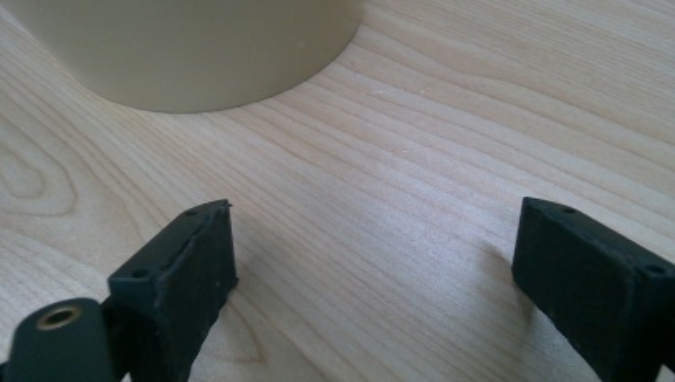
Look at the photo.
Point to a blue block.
Not in this picture.
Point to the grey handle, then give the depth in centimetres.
Not visible.
